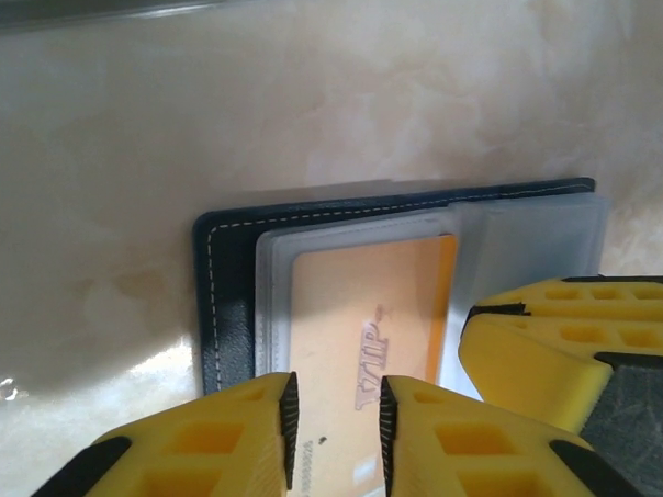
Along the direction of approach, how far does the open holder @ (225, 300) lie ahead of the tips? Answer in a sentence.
Along the tool axis, the open holder @ (225, 300) sits beyond the tool tip by 1.7cm.
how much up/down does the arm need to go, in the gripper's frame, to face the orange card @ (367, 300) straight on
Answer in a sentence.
Relative to where the jaws point in the wrist view, the orange card @ (367, 300) is 0.5cm up.
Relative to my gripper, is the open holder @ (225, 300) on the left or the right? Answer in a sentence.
Measured against the claw, the open holder @ (225, 300) lies left.
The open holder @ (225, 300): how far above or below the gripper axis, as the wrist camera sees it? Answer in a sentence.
In the gripper's frame, the open holder @ (225, 300) sits relative to its pointing line, up or down, at 1.3cm up.
